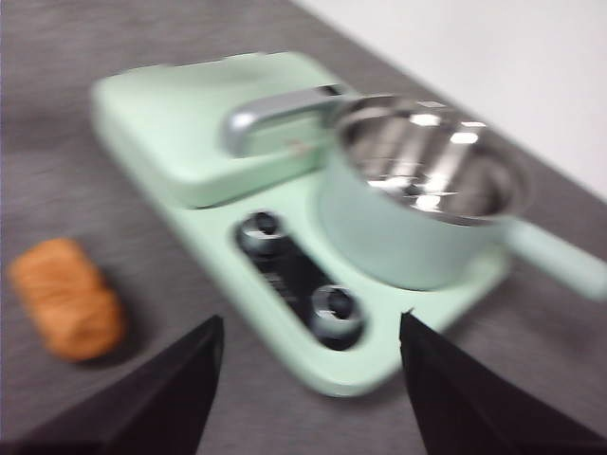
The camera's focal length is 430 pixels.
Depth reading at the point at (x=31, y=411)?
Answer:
About 276mm
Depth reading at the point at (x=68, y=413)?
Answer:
About 74mm
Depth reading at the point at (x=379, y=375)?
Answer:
About 290mm
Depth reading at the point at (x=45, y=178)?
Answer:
About 410mm
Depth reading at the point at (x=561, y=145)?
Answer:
About 663mm
